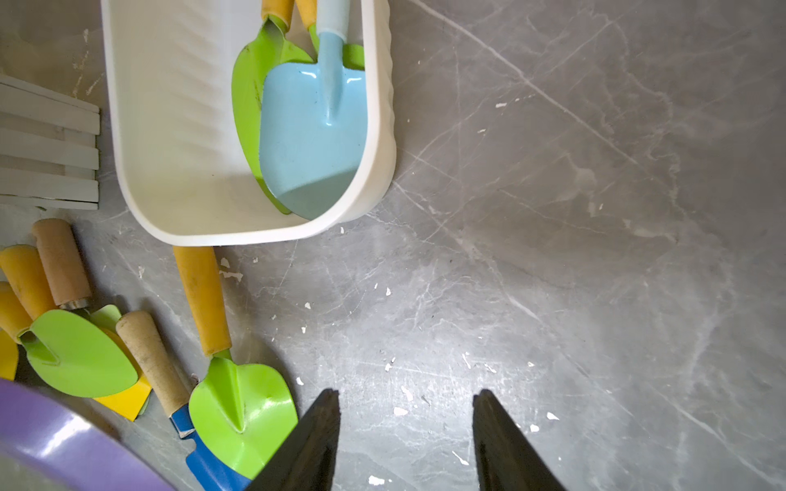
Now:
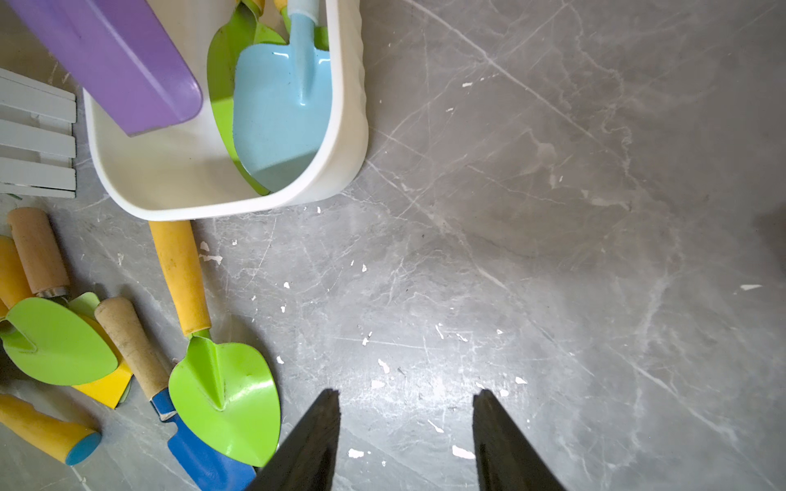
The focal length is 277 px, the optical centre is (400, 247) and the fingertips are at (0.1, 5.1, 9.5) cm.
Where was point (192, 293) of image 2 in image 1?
[213, 313]
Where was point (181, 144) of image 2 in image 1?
[203, 160]
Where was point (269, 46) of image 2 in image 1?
[297, 65]
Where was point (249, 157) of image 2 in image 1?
[275, 179]
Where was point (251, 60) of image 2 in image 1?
[278, 80]
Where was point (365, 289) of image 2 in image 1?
[389, 313]
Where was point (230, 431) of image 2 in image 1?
[248, 452]
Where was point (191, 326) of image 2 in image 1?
[212, 347]
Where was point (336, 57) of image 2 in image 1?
[373, 82]
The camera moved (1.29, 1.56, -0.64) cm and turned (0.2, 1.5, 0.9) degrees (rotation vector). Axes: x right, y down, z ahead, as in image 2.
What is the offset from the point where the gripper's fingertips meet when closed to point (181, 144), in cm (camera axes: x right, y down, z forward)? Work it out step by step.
In image 1: (203, 160)
Lens distortion: small
Without the rotation = (203, 160) rotated by (-0.2, -1.5, -0.9) degrees = (191, 163)
Shift in y = 163 - 144 = 19 px
Pixels from centre = 163 - 247 = -84 px
Depth = (focal length × move down - pixels from centre × move ahead) / shift = (277 × 1.56 - (-84) × (-0.64)) / 19 = (432.12 - 53.76) / 19 = 378.36 / 19 = 19.9 cm
Right of the camera ≈ -15.8 cm
Down from the camera ≈ -6.9 cm
Offset = (right, down, depth) - fingertips = (-15.8, -6.9, 19.9) - (0.1, 5.1, 9.5) = (-15.9, -12.0, 10.4) cm
Between the fingers? no
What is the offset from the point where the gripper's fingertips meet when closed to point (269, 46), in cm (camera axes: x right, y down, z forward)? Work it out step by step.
In image 1: (297, 65)
Lens distortion: small, but non-square pixels can throw off triangulation
Estimated depth ≈ 17.2 cm
Right of the camera ≈ -8.2 cm
Down from the camera ≈ -11.6 cm
Offset = (right, down, depth) - fingertips = (-8.2, -11.6, 17.2) - (0.1, 5.1, 9.5) = (-8.3, -16.7, 7.7) cm
Between the fingers? no
